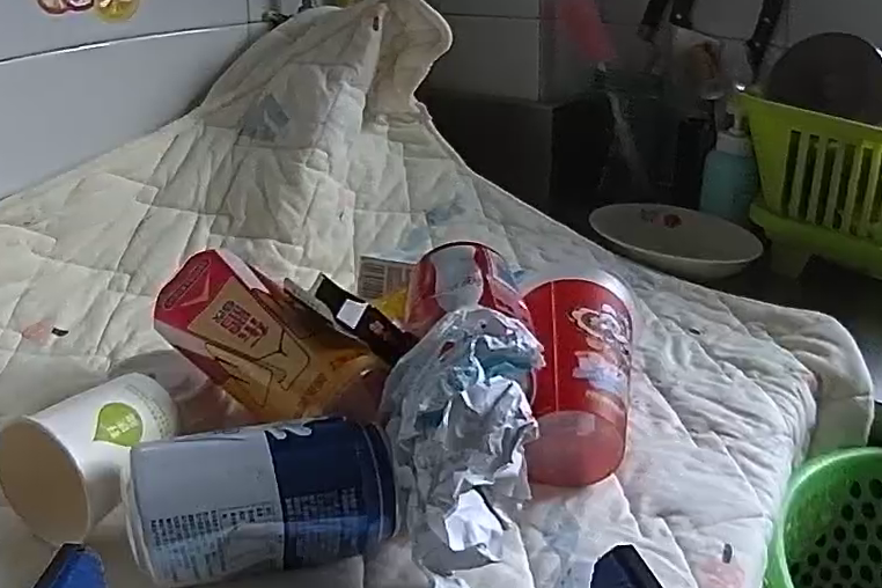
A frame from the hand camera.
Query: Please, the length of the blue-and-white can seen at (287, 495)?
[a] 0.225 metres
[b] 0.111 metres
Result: b
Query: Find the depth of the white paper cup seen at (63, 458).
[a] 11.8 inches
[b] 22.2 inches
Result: a
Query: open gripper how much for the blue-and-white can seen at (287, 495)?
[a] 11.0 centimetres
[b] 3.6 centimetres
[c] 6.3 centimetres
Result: c
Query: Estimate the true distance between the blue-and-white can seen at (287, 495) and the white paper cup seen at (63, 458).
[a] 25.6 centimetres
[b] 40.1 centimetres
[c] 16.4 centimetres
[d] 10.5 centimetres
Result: d
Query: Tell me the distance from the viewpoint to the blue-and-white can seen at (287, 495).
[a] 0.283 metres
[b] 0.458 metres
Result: a
